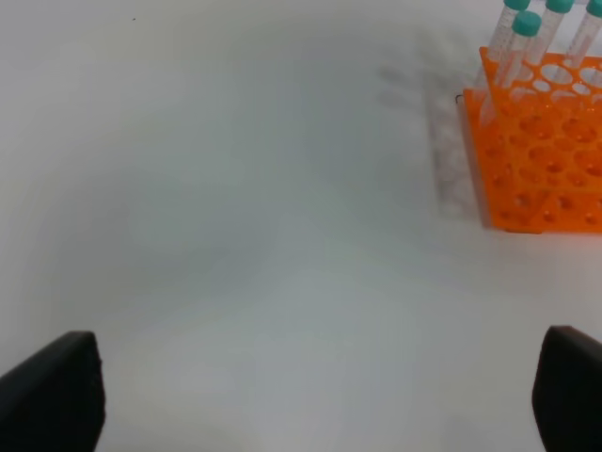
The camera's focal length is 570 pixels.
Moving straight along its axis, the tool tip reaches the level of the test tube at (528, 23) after 38.7 centimeters.
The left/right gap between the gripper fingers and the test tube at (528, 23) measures 17.7 centimeters right.
